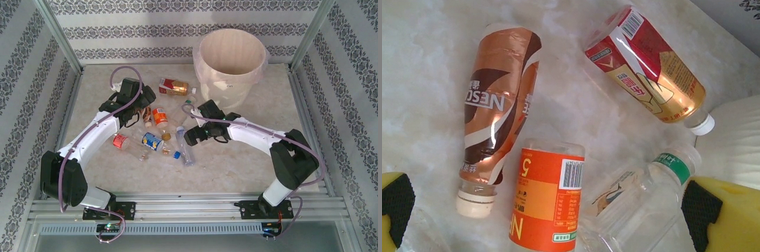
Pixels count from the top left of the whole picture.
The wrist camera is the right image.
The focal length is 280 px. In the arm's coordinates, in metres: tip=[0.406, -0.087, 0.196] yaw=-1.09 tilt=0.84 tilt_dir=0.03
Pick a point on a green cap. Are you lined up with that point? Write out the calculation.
Green cap: at (673, 167)
Going straight down, the gripper lands at: (467, 174)
Offset right in the picture ~ 0.214 m
Offset up in the picture ~ 0.007 m
Picture right, in the arm's axes = (cos(yaw), sin(yaw)) = (cos(-1.09), sin(-1.09)) = (0.462, -0.887)
Picture up, in the arm's axes = (-sin(yaw), cos(yaw)) = (0.887, 0.462)
Move = offset right * picture right + offset up * picture up = 0.214 * (0.462, -0.887) + 0.007 * (0.887, 0.462) = (0.105, -0.187) m
Goal = tip + move = (0.406, -0.087) + (0.105, -0.187) = (0.511, -0.274) m
Length of the move = sqrt(0.105**2 + (-0.187)**2) = 0.214 m
Lined up (within 0.02 m)? 0.214 >= 0.02, so no
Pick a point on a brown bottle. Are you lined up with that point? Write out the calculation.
Brown bottle: at (497, 117)
Going straight down, the gripper lands at: (467, 174)
Offset right in the picture ~ 0.017 m
Offset up in the picture ~ 0.045 m
Picture right, in the arm's axes = (cos(yaw), sin(yaw)) = (cos(-1.09), sin(-1.09)) = (0.462, -0.887)
Picture up, in the arm's axes = (-sin(yaw), cos(yaw)) = (0.887, 0.462)
Move = offset right * picture right + offset up * picture up = 0.017 * (0.462, -0.887) + 0.045 * (0.887, 0.462) = (0.048, 0.006) m
Goal = tip + move = (0.406, -0.087) + (0.048, 0.006) = (0.454, -0.081) m
Length of the move = sqrt(0.048**2 + 0.006**2) = 0.048 m
Lined up (within 0.02 m)? 0.048 >= 0.02, so no
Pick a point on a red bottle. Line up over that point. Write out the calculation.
Red bottle: at (647, 75)
Going straight down, the gripper lands at: (467, 174)
Offset right in the picture ~ 0.176 m
Offset up in the picture ~ 0.102 m
Picture right, in the arm's axes = (cos(yaw), sin(yaw)) = (cos(-1.09), sin(-1.09)) = (0.462, -0.887)
Picture up, in the arm's axes = (-sin(yaw), cos(yaw)) = (0.887, 0.462)
Move = offset right * picture right + offset up * picture up = 0.176 * (0.462, -0.887) + 0.102 * (0.887, 0.462) = (0.172, -0.109) m
Goal = tip + move = (0.406, -0.087) + (0.172, -0.109) = (0.578, -0.196) m
Length of the move = sqrt(0.172**2 + (-0.109)**2) = 0.204 m
Lined up already (within 0.02 m)? 0.204 >= 0.02, so no
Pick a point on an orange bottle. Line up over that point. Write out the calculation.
Orange bottle: at (546, 198)
Going straight down, the gripper lands at: (467, 174)
Offset right in the picture ~ 0.060 m
Offset up in the picture ~ -0.018 m
Picture right, in the arm's axes = (cos(yaw), sin(yaw)) = (cos(-1.09), sin(-1.09)) = (0.462, -0.887)
Picture up, in the arm's axes = (-sin(yaw), cos(yaw)) = (0.887, 0.462)
Move = offset right * picture right + offset up * picture up = 0.060 * (0.462, -0.887) + (-0.018) * (0.887, 0.462) = (0.012, -0.062) m
Goal = tip + move = (0.406, -0.087) + (0.012, -0.062) = (0.418, -0.149) m
Length of the move = sqrt(0.012**2 + (-0.062)**2) = 0.063 m
Lined up already (within 0.02 m)? 0.063 >= 0.02, so no
